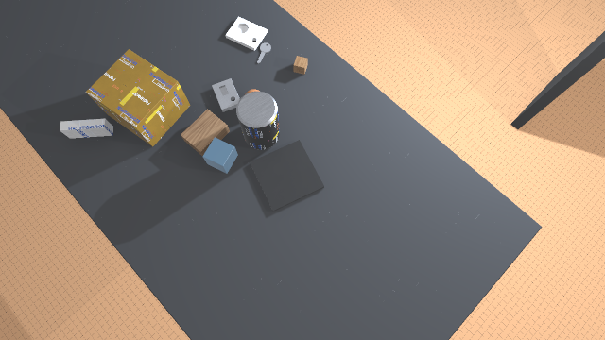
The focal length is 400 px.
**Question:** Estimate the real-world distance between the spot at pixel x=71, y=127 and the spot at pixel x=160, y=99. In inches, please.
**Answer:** 8

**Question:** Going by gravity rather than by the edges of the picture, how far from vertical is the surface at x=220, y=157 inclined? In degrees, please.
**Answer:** 89

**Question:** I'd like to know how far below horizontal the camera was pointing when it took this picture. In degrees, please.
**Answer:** 71

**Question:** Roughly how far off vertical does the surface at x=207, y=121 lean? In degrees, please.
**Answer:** 90

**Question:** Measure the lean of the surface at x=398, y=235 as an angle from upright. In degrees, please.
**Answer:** 90

